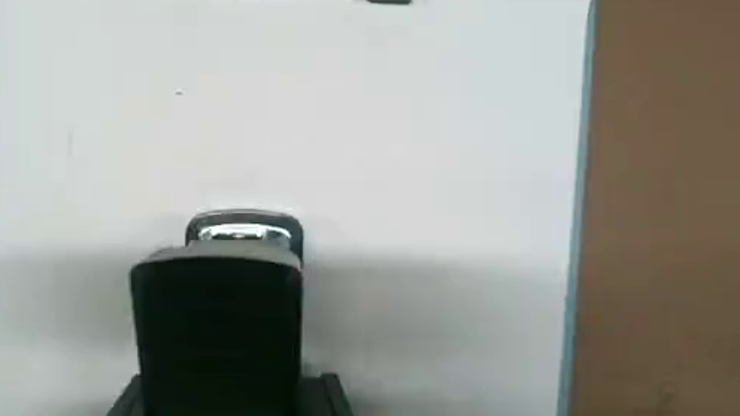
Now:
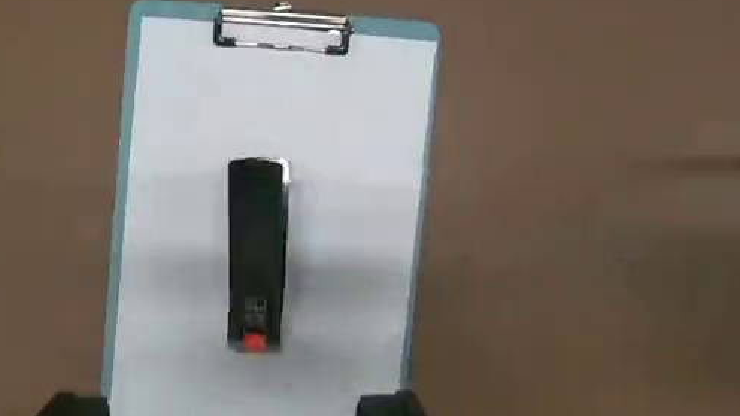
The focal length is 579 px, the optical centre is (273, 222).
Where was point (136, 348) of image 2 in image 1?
out of view
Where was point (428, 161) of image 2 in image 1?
[584, 218]
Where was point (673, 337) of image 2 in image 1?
out of view
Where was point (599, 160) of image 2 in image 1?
out of view
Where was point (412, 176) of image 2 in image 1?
[553, 249]
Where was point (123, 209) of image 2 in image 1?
out of view
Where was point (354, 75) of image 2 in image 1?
[428, 43]
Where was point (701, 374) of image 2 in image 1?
out of view
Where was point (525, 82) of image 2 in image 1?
out of view
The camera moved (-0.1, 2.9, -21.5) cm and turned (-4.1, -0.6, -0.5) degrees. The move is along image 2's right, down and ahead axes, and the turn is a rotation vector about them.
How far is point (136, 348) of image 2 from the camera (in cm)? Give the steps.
In image 1: out of view, so can't triangulate
Depth ≈ 42.2 cm
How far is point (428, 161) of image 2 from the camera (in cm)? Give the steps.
In image 1: (584, 218)
Lens distortion: small
Without the rotation = (584, 218) rotated by (4.1, 0.6, 0.5) degrees = (593, 179)
Parallax in x = 593 - 428 = 165 px
Pixels from centre = 593 - 273 = 320 px
Depth = (focal length * move right - pixels from centre * move ahead) / parallax = (579 * (-0.1) - 320 * (-21.5)) / 165 = (-57.9 - (-6880)) / 165 = 6822.1 / 165 = 41.3 cm
